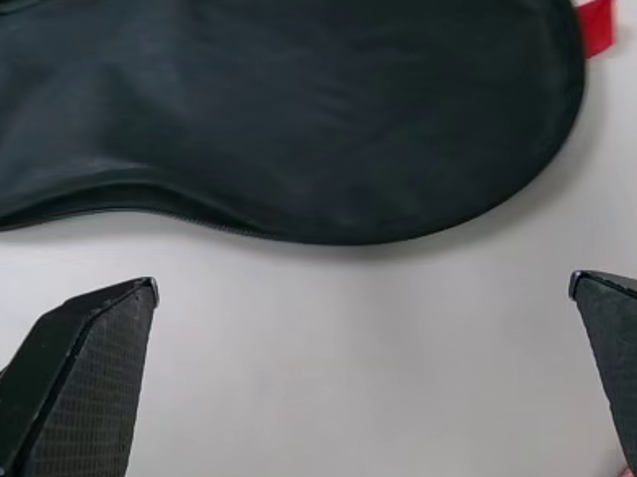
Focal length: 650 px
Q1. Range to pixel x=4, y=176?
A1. About 24.4 cm.

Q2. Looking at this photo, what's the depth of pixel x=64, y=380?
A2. Maybe 6.8 cm.

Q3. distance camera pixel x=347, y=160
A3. Roughly 24.2 cm from the viewpoint.

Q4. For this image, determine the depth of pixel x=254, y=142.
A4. That's 24.5 cm.

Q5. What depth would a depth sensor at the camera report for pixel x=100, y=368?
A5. 7.9 cm, roughly.

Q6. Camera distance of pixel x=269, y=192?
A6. Roughly 23.7 cm from the viewpoint.

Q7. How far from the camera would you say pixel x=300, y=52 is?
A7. It's 25.7 cm away.

